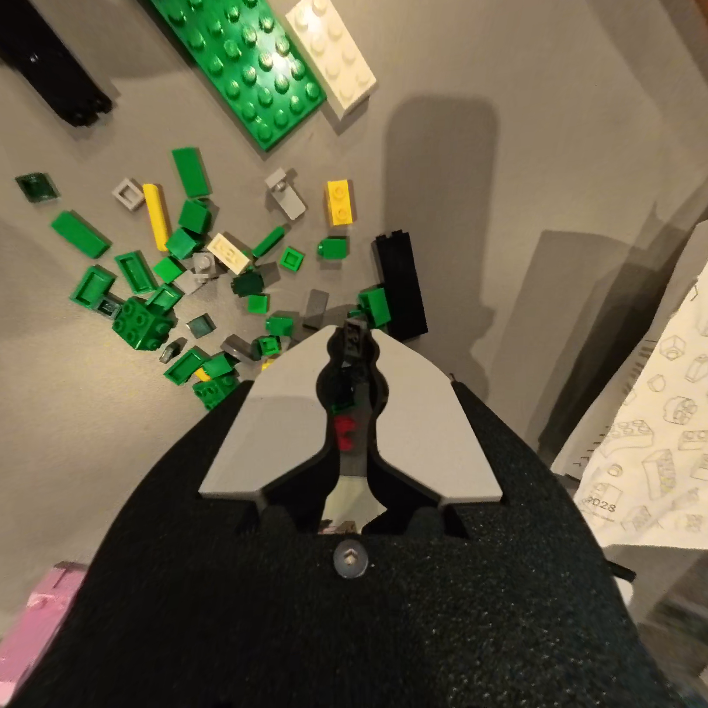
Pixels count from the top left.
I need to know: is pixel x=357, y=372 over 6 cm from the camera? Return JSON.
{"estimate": true}

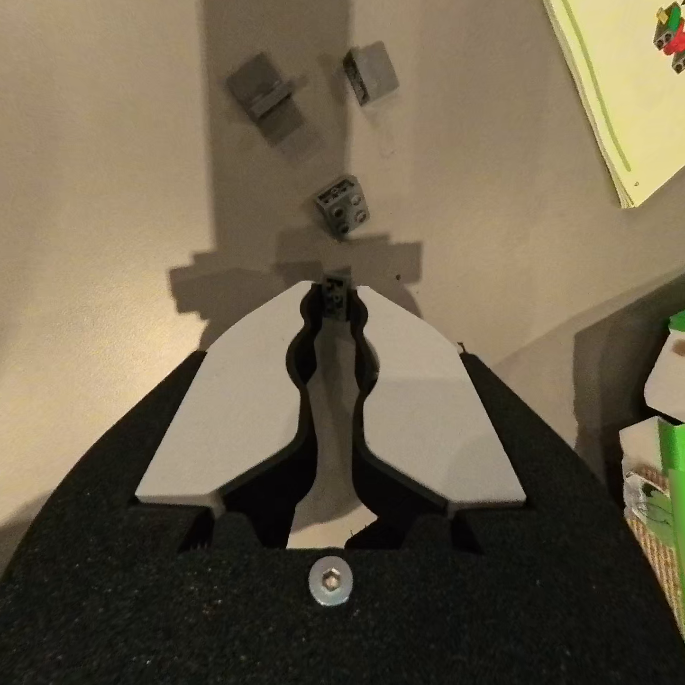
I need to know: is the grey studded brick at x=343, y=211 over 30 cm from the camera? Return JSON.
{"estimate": false}

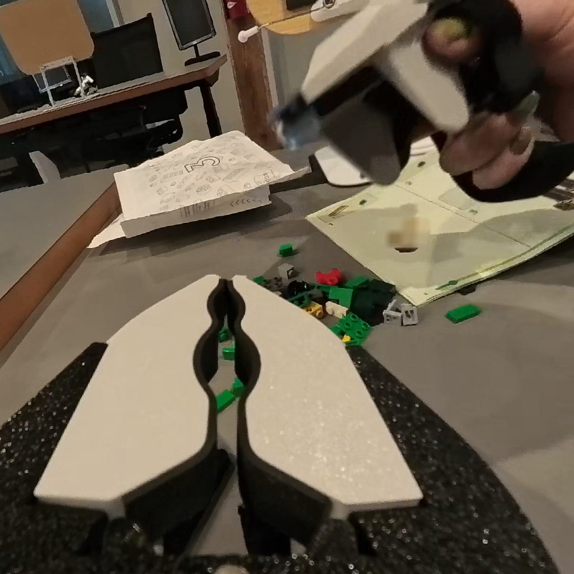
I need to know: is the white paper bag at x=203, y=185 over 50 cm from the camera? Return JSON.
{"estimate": false}

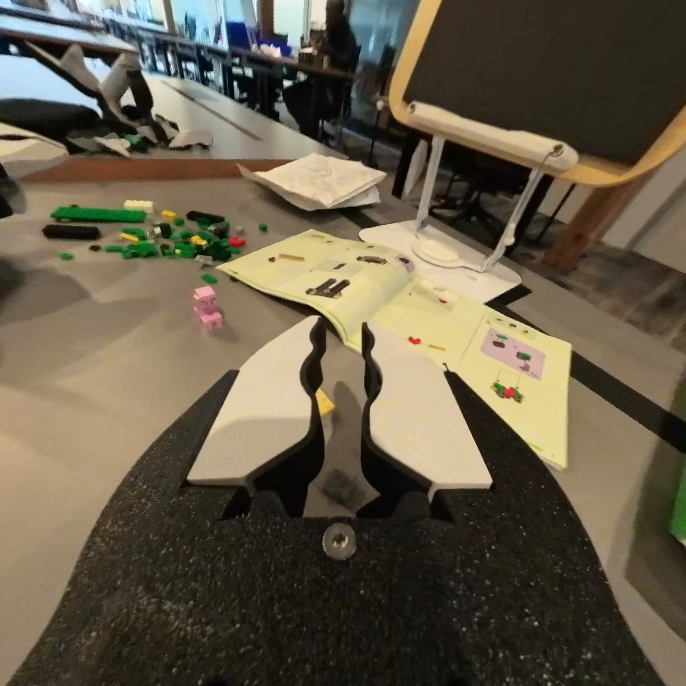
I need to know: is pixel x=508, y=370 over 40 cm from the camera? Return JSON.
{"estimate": false}

